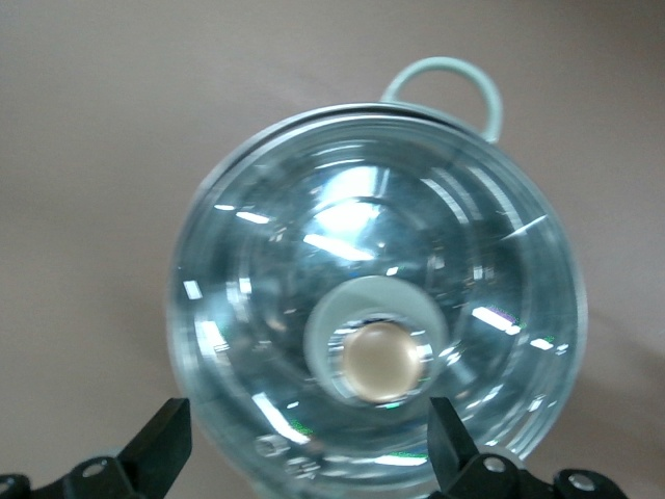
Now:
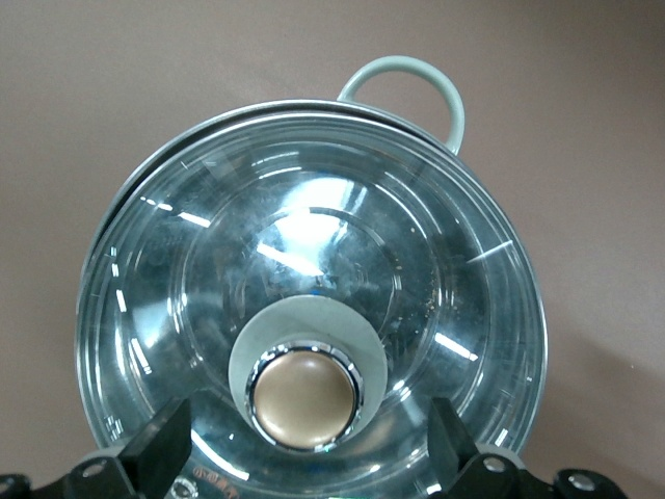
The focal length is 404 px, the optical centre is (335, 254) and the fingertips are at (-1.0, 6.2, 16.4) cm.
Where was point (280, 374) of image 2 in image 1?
[360, 342]
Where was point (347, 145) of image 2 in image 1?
[390, 140]
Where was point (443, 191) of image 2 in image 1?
[479, 177]
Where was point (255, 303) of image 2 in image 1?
[311, 286]
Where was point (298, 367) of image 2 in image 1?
[375, 336]
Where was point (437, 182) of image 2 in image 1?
[474, 169]
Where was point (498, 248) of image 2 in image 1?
[532, 224]
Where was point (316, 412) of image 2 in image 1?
[390, 372]
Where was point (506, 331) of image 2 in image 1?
[543, 302]
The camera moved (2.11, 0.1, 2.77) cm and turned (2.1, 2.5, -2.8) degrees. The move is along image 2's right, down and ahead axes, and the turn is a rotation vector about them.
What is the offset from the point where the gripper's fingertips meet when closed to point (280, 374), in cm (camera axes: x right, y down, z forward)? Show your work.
In image 1: (360, 342)
Lens distortion: small
Corrected for the turn = (360, 342) rotated by (-2.1, -2.5, 2.8) degrees = (338, 358)
Shift in x = 338 - 280 = 58 px
Pixels from centre = 338 - 335 = 3 px
Depth = (focal length * move right - pixels from centre * move ahead) / shift = (404 * 2.11 - 3 * 2.77) / 58 = (852.44 - 8.31) / 58 = 844.13 / 58 = 14.6 cm
Right of the camera = (x - centre x) * depth / focal length = (280 - 335) * 14.6 / 404 = -2.0 cm
Down from the camera = (y - centre y) * depth / focal length = (374 - 254) * 14.6 / 404 = 4.3 cm
From the fingertips = (right, down, depth) - fingertips = (-2.0, 4.3, 14.6) - (-1.0, 6.2, 16.4) = (-1.0, -1.9, -1.8) cm
Between the fingers? no
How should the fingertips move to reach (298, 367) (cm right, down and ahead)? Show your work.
In image 1: (375, 336)
Lens distortion: small
Corrected for the turn = (375, 336) rotated by (-2.1, -2.5, 2.8) degrees = (353, 353)
Shift in x = 353 - 298 = 55 px
Pixels from centre = 353 - 335 = 18 px
Depth = (focal length * move right - pixels from centre * move ahead) / shift = (404 * 2.11 - 18 * 2.77) / 55 = (852.44 - 49.86) / 55 = 802.58 / 55 = 14.6 cm
Right of the camera = (x - centre x) * depth / focal length = (298 - 335) * 14.6 / 404 = -1.3 cm
Down from the camera = (y - centre y) * depth / focal length = (367 - 254) * 14.6 / 404 = 4.1 cm
From the fingertips = (right, down, depth) - fingertips = (-1.3, 4.1, 14.6) - (-1.0, 6.2, 16.4) = (-0.3, -2.1, -1.8) cm
Between the fingers? no
